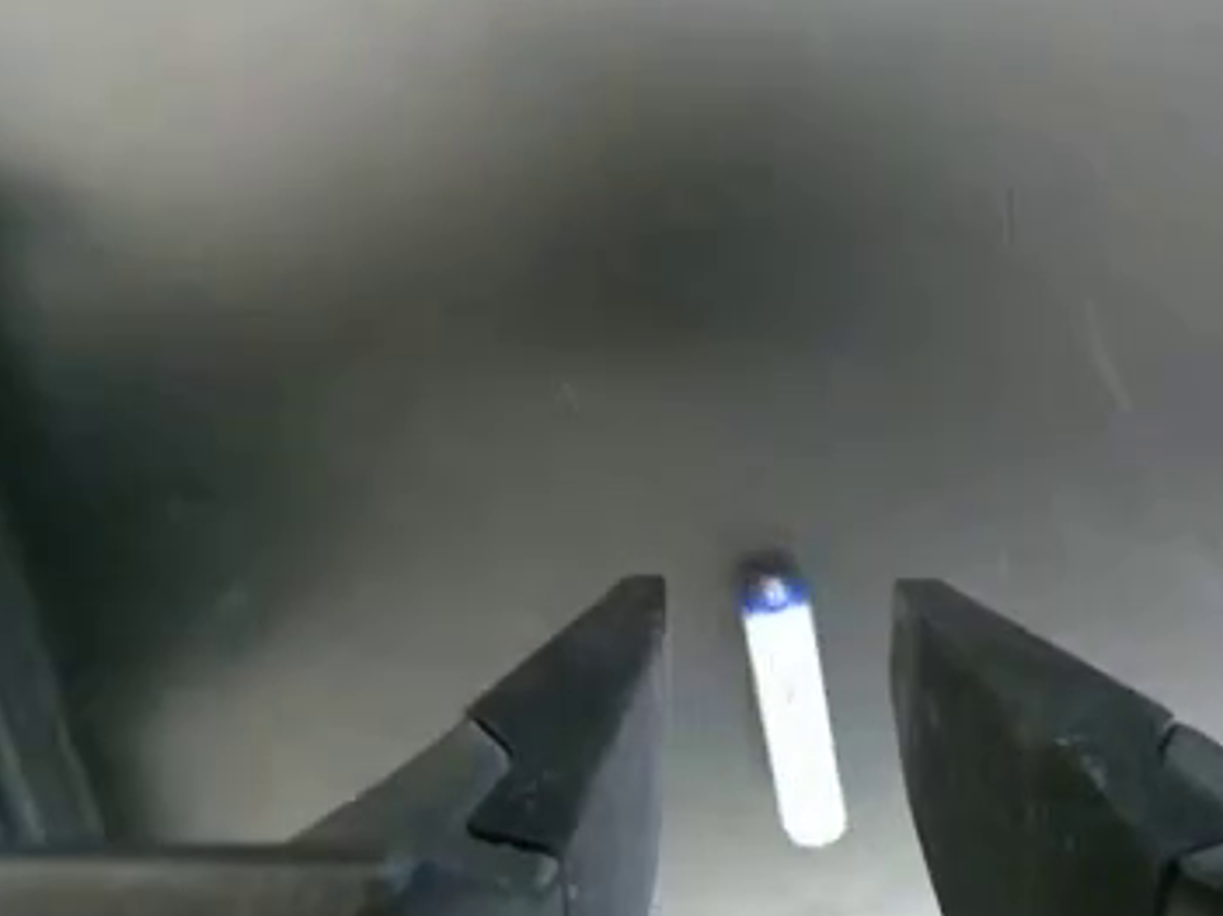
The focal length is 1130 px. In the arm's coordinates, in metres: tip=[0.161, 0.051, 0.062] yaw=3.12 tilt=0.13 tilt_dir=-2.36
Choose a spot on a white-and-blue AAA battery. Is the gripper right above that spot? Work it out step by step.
White-and-blue AAA battery: at (775, 593)
Spot straight below the gripper: (705, 466)
Gap right in the image ≈ 0.010 m
Gap up in the image ≈ -0.019 m
Image right, in the arm's axes = (cos(yaw), sin(yaw)) = (cos(3.12), sin(3.12)) = (-1.000, 0.022)
Image up, in the arm's axes = (-sin(yaw), cos(yaw)) = (-0.022, -1.000)
Move = gap right × image right + gap up × image up = 0.010 × (-1.000, 0.022) + (-0.019) × (-0.022, -1.000) = (-0.010, 0.019) m
New position = tip + move = (0.161, 0.051) + (-0.010, 0.019) = (0.151, 0.070) m
Distance to move = √((-0.010)² + 0.019²) = 0.021 m
Lined up (within 0.02 m)? 0.021 ≥ 0.02, so no
